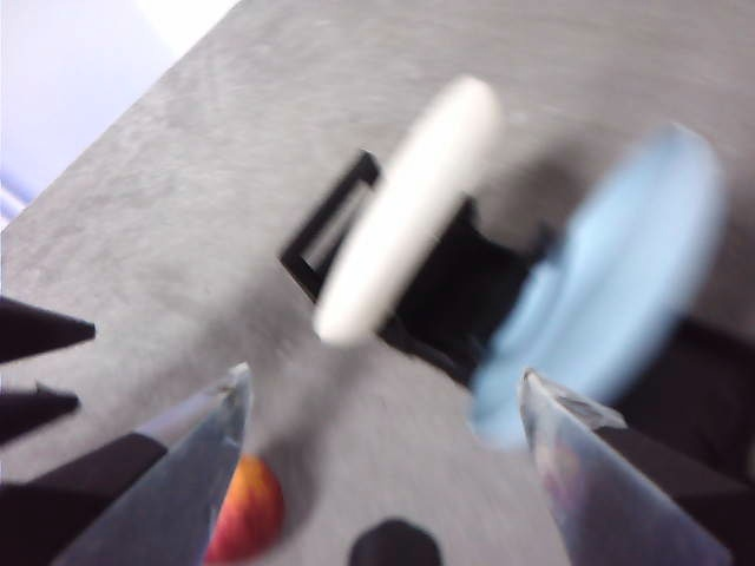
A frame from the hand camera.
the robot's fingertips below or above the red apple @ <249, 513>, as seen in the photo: above
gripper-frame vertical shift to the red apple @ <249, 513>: 7.3 inches down
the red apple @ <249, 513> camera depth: 13.3 inches
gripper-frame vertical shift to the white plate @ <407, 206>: 0.4 inches up
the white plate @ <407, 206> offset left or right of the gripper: 0.4 inches to the right
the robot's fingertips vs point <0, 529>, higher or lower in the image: higher
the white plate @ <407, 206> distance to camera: 10.6 inches
